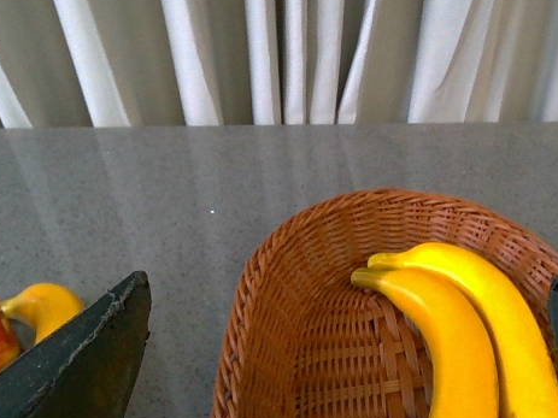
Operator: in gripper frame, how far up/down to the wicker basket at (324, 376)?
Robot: down by 211 millimeters
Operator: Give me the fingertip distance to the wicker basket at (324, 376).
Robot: around 254 millimeters
